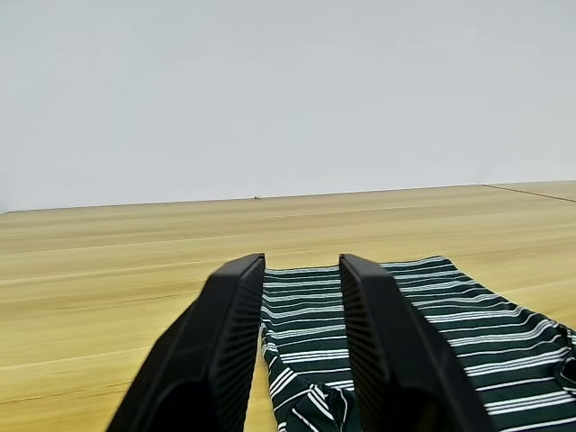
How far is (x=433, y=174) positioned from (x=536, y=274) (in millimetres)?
548

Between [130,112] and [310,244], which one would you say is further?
[130,112]

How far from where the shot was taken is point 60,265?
40.7 cm

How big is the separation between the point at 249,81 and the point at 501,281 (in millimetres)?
672

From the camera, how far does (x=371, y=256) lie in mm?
440

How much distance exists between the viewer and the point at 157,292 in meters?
0.342

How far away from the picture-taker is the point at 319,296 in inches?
12.97

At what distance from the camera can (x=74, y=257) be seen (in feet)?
1.419

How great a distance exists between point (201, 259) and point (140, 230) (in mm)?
200

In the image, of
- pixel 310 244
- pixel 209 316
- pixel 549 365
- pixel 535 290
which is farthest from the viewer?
pixel 310 244

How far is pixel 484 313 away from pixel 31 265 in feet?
2.017

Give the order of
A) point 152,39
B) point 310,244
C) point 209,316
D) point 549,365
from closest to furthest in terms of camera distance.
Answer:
point 209,316 < point 549,365 < point 310,244 < point 152,39

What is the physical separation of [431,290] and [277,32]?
2.207 ft

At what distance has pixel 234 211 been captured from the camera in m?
0.671

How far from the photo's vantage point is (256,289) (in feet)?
0.272

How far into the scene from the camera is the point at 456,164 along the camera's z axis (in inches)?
33.78

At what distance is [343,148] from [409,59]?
11.15 inches

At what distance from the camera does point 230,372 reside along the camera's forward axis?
60 millimetres

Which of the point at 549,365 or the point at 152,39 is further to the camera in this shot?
the point at 152,39

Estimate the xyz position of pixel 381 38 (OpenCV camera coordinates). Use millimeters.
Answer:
(229, -506, 704)

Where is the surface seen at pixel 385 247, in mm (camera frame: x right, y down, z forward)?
(161, 23, 471)

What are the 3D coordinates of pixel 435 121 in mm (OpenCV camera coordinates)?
(419, -333, 801)

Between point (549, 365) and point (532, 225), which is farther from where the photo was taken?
point (532, 225)
